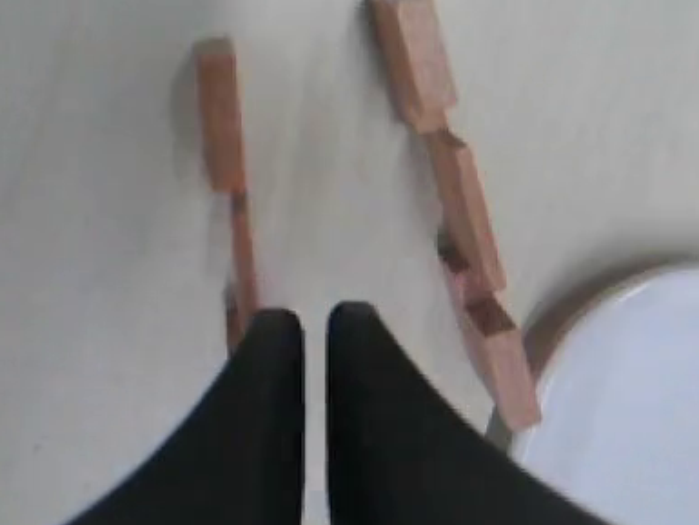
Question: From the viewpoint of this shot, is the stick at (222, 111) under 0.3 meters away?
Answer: yes

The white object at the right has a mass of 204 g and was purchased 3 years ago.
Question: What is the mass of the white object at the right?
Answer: The mass of the white object is 204 g.

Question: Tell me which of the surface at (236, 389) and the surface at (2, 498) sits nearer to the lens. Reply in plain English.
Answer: The surface at (236, 389) is closer to the camera.

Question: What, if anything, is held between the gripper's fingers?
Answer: Nothing visible.

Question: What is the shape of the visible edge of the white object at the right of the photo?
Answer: Its visible edge is curved, like part of a circle.

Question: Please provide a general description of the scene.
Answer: Several reddish-brown blocks lie on a pale surface, arranged in two roughly linear groups. A white object is partly visible at the right, and two dark gripper fingers extend upward from the bottom of the view.

